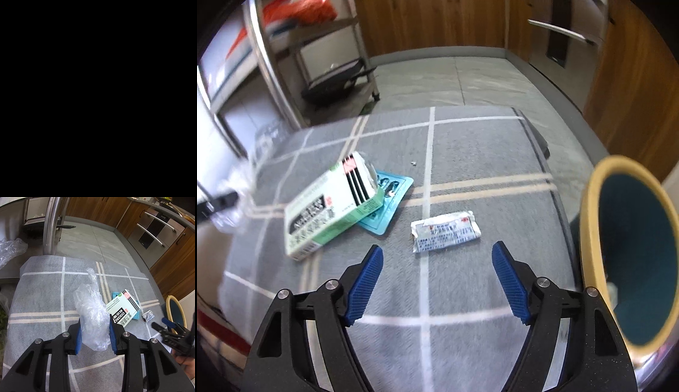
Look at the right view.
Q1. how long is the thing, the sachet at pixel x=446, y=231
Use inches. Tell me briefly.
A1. About 2.2 inches, I think.

